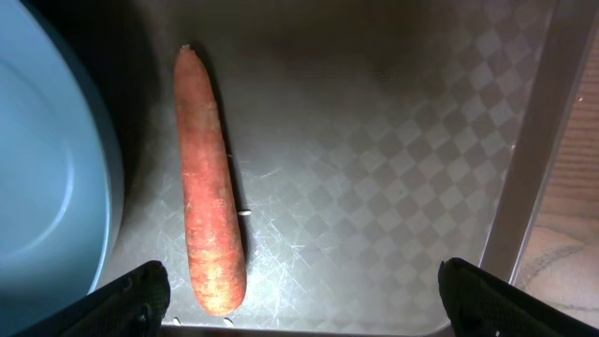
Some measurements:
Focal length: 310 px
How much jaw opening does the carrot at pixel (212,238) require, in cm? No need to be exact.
Approximately 2 cm.

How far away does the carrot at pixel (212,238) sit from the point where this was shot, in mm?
Approximately 147 mm.

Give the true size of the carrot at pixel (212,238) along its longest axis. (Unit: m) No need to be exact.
Approximately 0.13 m.

